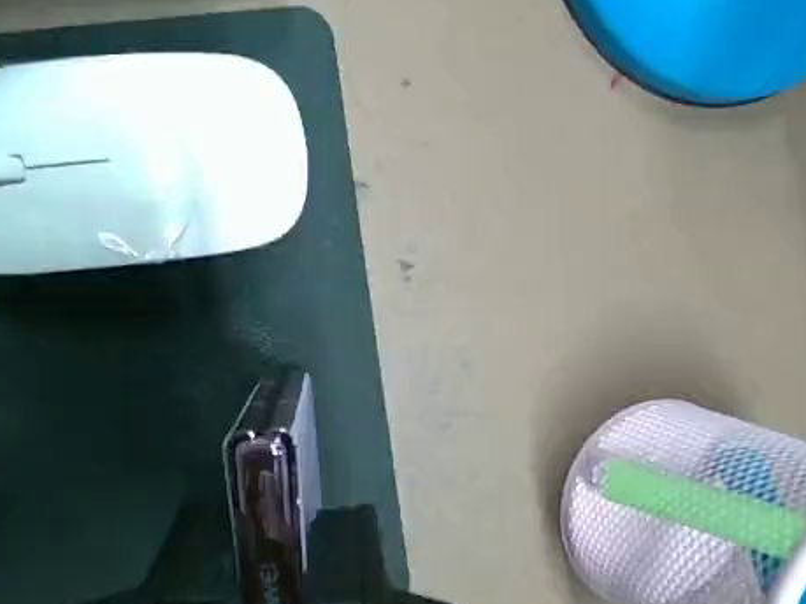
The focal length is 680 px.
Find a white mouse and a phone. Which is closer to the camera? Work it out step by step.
White mouse: at (107, 164), depth ≈ 18.5 cm
Phone: at (273, 462), depth ≈ 12.4 cm
Comparison: 12.4 < 18.5
Answer: phone
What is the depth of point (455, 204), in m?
0.233
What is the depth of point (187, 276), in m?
0.217
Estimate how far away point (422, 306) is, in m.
0.235
